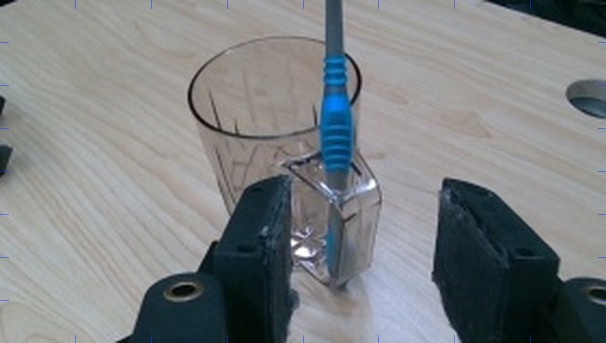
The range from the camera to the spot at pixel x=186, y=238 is 11.2in.
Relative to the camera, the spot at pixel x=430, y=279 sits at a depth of 9.8in.
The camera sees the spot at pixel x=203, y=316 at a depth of 2.5in.
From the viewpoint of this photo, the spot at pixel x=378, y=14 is 17.9in away.
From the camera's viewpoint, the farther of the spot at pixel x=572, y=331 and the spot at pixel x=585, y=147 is the spot at pixel x=585, y=147.
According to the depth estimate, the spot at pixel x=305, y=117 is 10.7in from the camera.
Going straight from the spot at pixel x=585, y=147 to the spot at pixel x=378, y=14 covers 9.1in.
